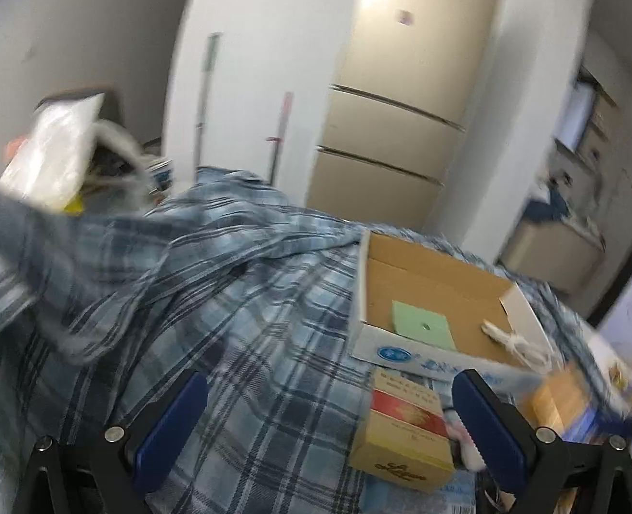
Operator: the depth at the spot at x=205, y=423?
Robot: about 14.8 cm
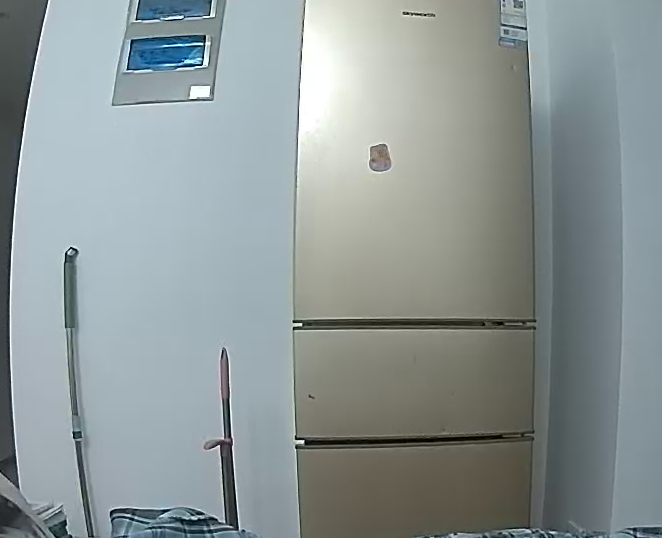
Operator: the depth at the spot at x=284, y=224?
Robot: about 180.9 cm
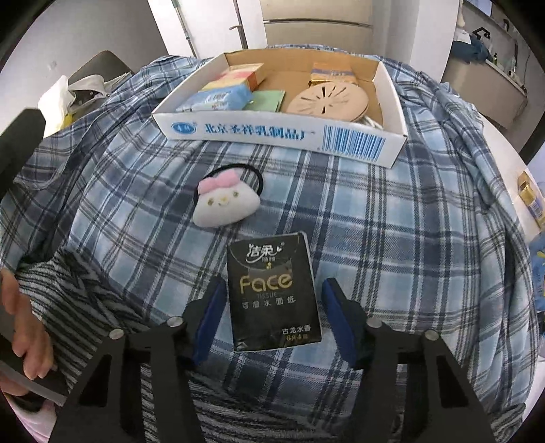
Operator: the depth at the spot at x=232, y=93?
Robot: about 16.9 cm
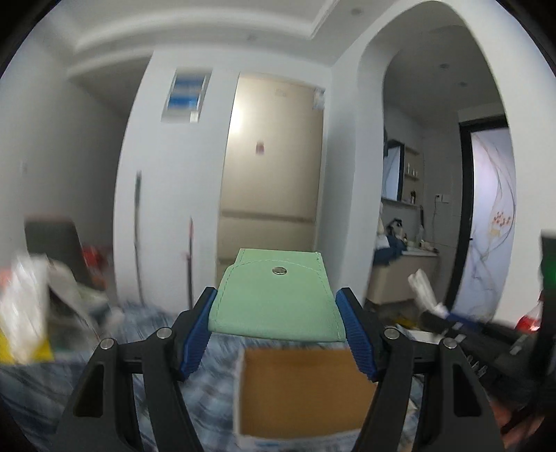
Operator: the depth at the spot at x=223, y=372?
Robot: about 30.0 cm
